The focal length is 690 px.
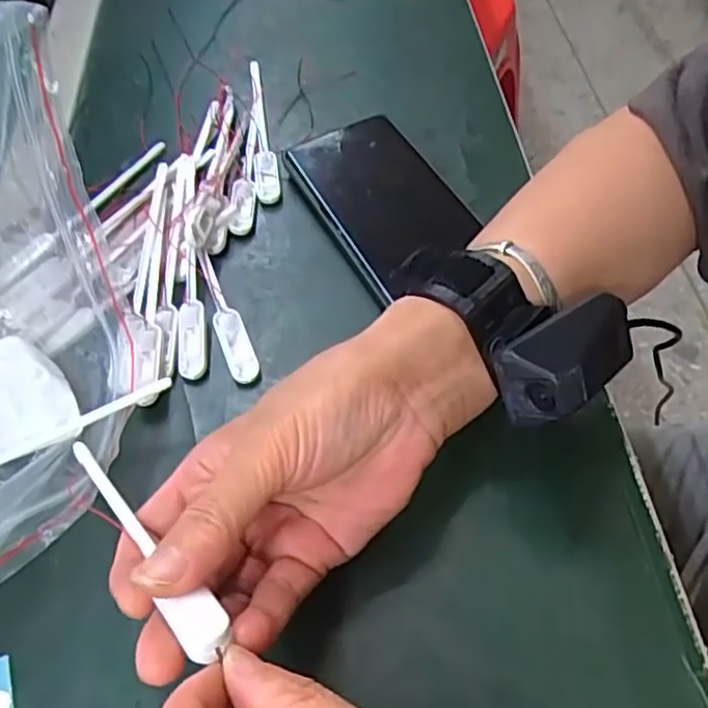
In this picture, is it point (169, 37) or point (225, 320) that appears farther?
point (169, 37)

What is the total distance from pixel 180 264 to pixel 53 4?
0.371 metres

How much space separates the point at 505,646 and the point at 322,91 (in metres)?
0.377

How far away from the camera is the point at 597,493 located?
305mm

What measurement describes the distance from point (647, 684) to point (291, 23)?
0.496 metres

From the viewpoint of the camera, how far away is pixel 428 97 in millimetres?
454

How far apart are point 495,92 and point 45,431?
1.112 ft

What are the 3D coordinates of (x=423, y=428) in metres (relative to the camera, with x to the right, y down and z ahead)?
(0.027, 0.029, 0.267)

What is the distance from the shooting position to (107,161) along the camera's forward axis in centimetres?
48.1

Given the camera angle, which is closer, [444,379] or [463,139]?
[444,379]

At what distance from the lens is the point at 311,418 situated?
245 millimetres

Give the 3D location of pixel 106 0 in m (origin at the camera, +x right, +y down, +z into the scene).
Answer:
(-0.207, -0.296, 0.579)

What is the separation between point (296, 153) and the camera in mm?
435

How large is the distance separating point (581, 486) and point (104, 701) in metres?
0.216

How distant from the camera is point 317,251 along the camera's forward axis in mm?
395

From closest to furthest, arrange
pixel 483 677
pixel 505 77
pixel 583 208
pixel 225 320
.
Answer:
pixel 483 677 < pixel 583 208 < pixel 225 320 < pixel 505 77

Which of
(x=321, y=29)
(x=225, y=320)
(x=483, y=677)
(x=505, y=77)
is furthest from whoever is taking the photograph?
(x=505, y=77)

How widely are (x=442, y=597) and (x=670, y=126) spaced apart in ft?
0.809

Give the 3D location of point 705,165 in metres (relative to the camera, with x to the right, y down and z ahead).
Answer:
(0.165, -0.088, 0.325)

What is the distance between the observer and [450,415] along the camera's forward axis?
0.277 m

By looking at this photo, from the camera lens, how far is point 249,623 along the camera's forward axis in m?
0.220

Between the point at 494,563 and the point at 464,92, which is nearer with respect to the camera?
the point at 494,563

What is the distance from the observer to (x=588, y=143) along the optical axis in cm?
35.4
